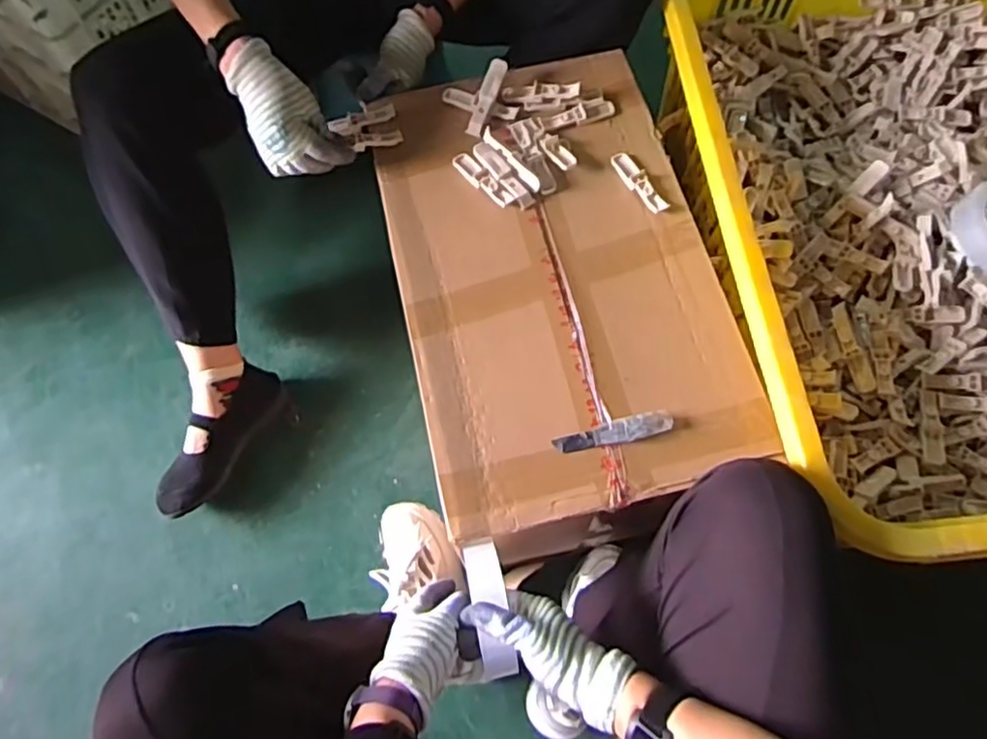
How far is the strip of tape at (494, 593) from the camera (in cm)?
63.8
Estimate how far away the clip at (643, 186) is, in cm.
81.7
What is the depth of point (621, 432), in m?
0.679
